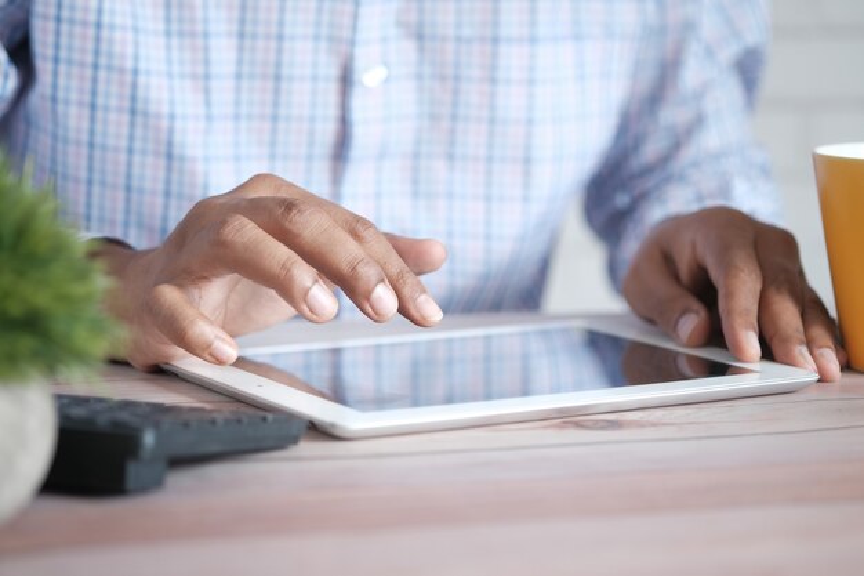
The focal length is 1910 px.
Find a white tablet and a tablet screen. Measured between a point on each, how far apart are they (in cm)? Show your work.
White tablet: pixel (475, 369), depth ≈ 82.7 cm
Tablet screen: pixel (480, 369), depth ≈ 82.6 cm
Gap across the image ≈ 0.2 cm
Depth gap = 82.7 - 82.6 = 0.1 cm
Straight-line distance = √(gap across the image² + depth gap²) = √(0.2² + 0.1²) = 0.2 cm
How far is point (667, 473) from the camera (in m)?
0.67
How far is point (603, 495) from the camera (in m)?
0.65
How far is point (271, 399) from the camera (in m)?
0.75
